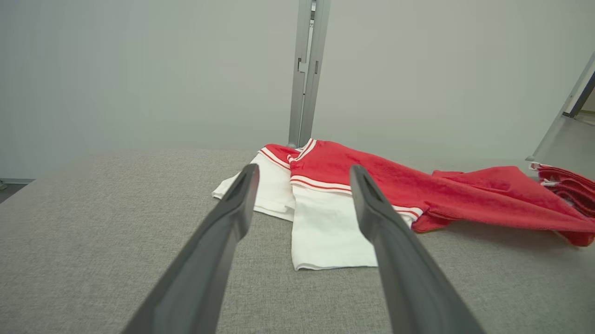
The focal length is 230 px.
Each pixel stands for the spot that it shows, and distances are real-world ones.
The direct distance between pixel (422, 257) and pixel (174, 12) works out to 0.711 meters.
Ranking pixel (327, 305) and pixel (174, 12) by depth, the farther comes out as pixel (174, 12).
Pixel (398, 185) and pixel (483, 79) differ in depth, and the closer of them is pixel (398, 185).
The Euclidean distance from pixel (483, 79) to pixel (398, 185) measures 0.696 meters.
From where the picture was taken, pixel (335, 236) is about 0.241 meters away.
